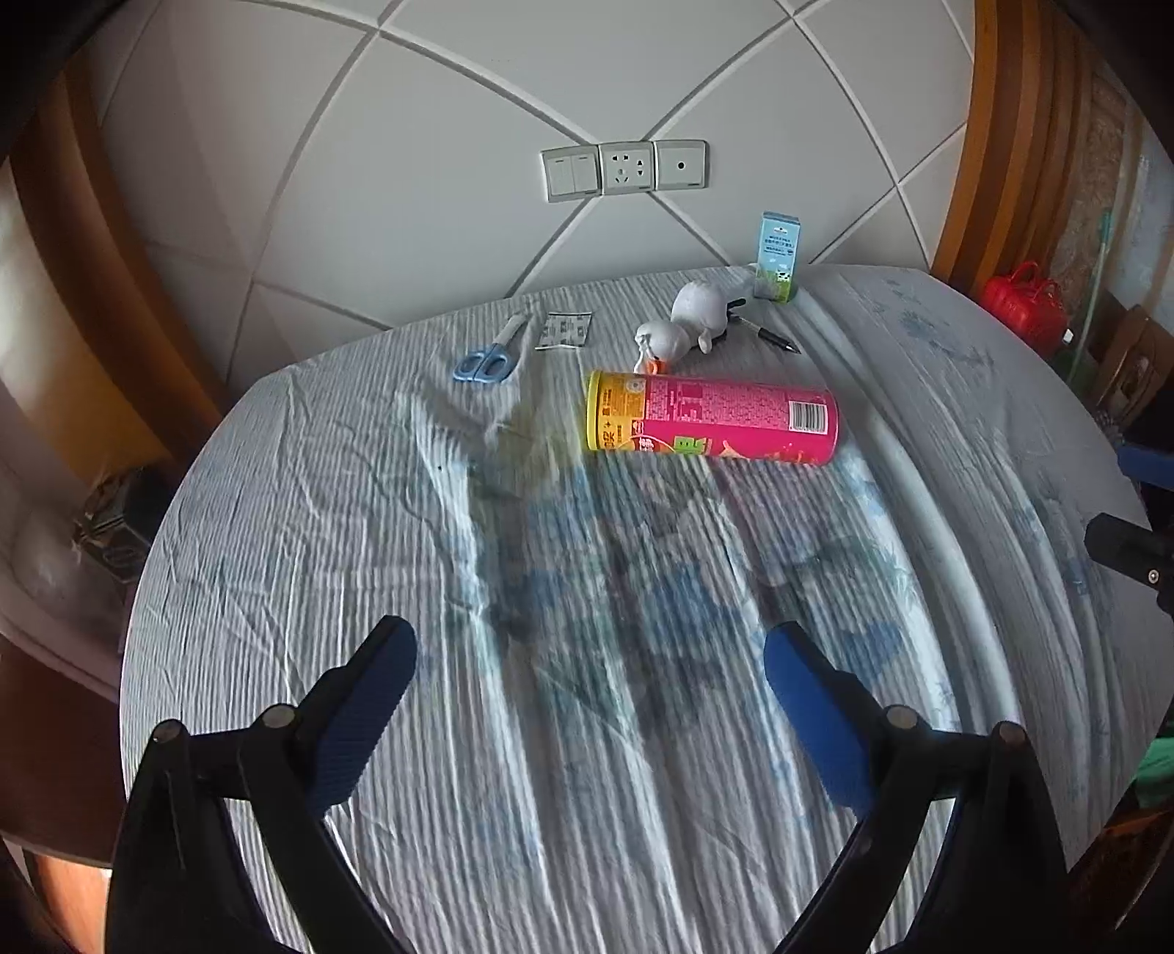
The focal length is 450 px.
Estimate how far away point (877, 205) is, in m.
0.629
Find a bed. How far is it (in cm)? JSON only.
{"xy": [292, 515], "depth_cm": 39.0}
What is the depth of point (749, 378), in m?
0.444
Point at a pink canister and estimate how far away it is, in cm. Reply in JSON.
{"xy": [710, 429], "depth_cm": 34.2}
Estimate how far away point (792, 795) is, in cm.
22.6
